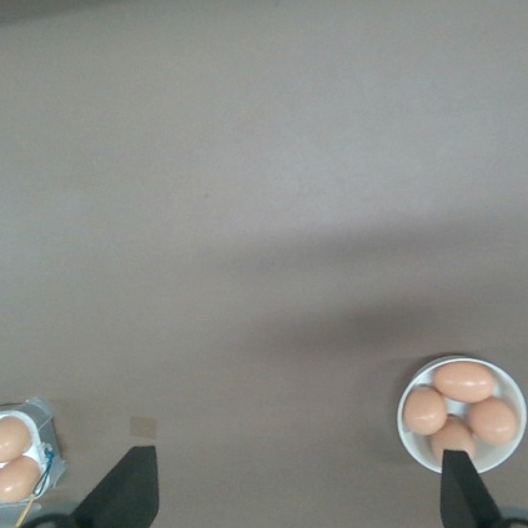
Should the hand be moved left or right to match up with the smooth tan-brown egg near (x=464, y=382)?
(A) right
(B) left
A
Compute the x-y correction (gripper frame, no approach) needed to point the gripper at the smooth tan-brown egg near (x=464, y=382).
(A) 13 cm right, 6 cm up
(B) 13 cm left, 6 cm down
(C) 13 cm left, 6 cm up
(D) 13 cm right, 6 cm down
D
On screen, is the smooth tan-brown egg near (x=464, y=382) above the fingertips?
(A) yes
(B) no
A
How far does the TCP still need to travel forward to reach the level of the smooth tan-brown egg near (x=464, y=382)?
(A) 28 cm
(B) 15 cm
A
